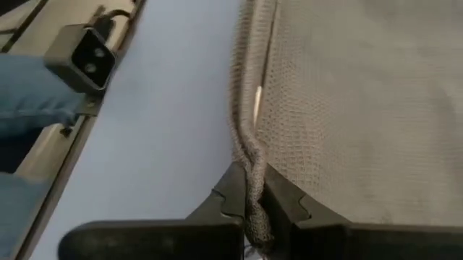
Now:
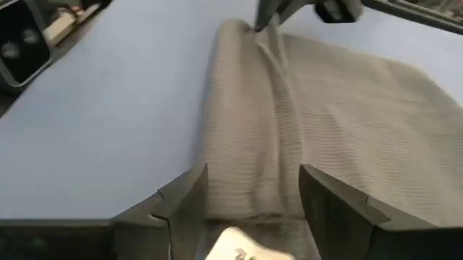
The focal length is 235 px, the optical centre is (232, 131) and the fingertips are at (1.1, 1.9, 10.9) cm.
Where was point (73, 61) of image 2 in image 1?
[131, 61]
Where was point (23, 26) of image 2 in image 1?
[93, 47]
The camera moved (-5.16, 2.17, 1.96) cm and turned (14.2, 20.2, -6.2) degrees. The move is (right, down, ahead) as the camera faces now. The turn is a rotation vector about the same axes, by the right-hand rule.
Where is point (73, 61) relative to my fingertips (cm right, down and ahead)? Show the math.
Same point in image 1: (131, 61)
Lens distortion: small
With the camera's turn undone = (131, 61) rotated by (-14.2, -20.2, 6.2) degrees = (27, 95)
Parallax in x = 27 − 73 = -46 px
Pixels from centre = 27 − 232 = -205 px
Depth = (focal length × move right − pixels from centre × move ahead) / parallax = (235 × (-5.16) − (-205) × 1.96) / (-46) = (-1212.6 − (-401.8)) / (-46) = -810.8 / (-46) = 17.6 cm
Right of the camera ≈ -12.1 cm
Down from the camera ≈ -5.3 cm
From the fingertips = (right, down, depth) − fingertips = (-12.1, -5.3, 17.6) − (1.1, 1.9, 10.9) = (-13.2, -7.2, 6.7) cm
Would the fingertips close on that exact spot? no
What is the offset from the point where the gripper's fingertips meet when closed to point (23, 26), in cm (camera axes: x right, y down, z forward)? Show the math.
Same point in image 1: (93, 47)
Lens distortion: small
With the camera's turn undone = (93, 47) rotated by (-14.2, -20.2, 6.2) degrees = (-25, 70)
Parallax in x = -25 − 23 = -48 px
Pixels from centre = -25 − 232 = -257 px
Depth = (focal length × move right − pixels from centre × move ahead) / parallax = (235 × (-5.16) − (-257) × 1.96) / (-48) = (-1212.6 − (-503.72)) / (-48) = -708.88 / (-48) = 14.8 cm
Right of the camera ≈ -13.3 cm
Down from the camera ≈ -6.7 cm
From the fingertips = (right, down, depth) − fingertips = (-13.3, -6.7, 14.8) − (1.1, 1.9, 10.9) = (-14.4, -8.6, 3.9) cm
Would the fingertips close on that exact spot? no
